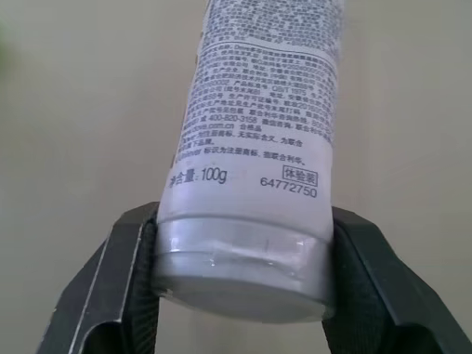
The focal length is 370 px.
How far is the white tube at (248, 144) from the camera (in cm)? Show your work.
Real span ≈ 3.6 cm
Endpoints: (178, 142), (331, 147)
Span in pixels = √((331 - 178)² + (147 - 142)²) = 153 px
Depth = focal length · real span / span in pixels = 370 · 3.6 / 153 = 8.7 cm
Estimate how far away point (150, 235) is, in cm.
8.0
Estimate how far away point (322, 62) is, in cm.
10.0
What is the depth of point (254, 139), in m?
0.081
